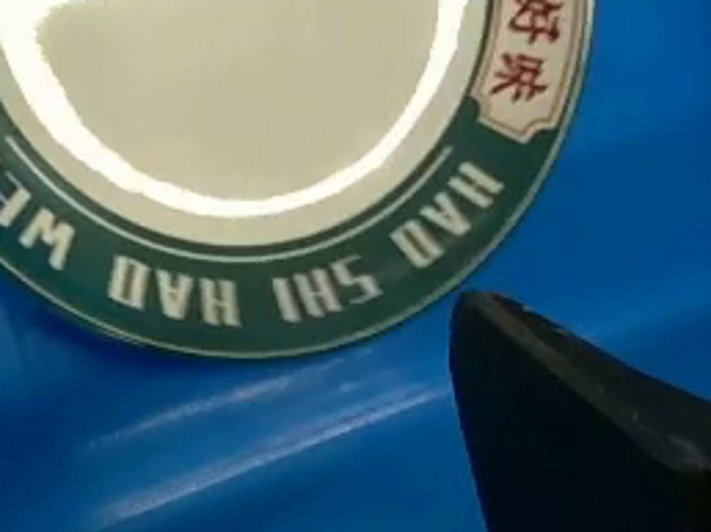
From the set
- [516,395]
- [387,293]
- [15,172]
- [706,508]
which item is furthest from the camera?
[387,293]

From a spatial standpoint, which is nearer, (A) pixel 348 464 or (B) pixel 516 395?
(B) pixel 516 395

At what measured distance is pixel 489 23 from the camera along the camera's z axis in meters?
0.266

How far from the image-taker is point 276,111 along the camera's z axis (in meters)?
0.243

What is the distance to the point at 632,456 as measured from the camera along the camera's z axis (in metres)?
0.098

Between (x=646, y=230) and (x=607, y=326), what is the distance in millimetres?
29

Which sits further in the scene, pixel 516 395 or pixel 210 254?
pixel 210 254

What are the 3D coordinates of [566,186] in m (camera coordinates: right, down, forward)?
(0.055, -0.021, 0.295)

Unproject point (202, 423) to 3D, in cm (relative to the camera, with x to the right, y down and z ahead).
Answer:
(-3.5, 3.5, 24.4)

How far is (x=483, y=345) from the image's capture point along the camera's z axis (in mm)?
141

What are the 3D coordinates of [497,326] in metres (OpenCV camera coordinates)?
(0.017, 0.007, 0.136)

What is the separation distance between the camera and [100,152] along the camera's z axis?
8.75 inches

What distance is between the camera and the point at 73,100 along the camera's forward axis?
0.219 meters

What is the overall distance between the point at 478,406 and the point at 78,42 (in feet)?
0.402

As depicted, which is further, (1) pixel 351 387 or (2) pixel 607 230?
(2) pixel 607 230

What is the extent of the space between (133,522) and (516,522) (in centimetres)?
12.7

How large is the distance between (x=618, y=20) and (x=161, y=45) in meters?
0.137

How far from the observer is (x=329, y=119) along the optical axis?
0.249 metres

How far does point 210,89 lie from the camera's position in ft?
0.771

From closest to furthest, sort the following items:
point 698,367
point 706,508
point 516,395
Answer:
point 706,508, point 516,395, point 698,367

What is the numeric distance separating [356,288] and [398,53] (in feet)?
0.185

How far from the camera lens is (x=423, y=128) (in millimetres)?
261

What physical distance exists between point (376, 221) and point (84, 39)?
0.080m
